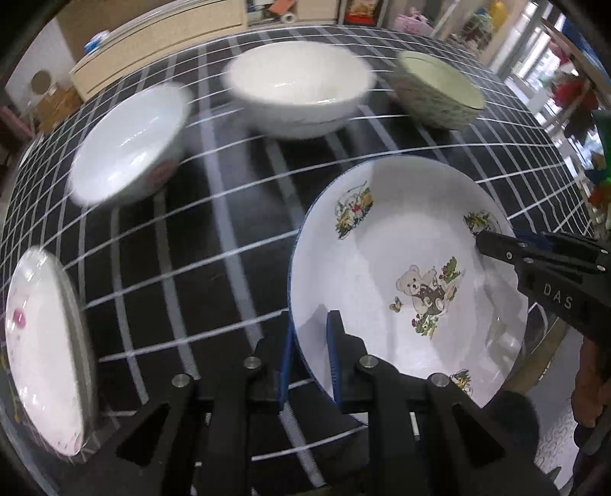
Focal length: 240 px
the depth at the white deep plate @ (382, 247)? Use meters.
Around 0.147 m
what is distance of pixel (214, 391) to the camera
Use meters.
Around 0.063 m
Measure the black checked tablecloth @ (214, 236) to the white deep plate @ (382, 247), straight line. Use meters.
Around 0.109 m
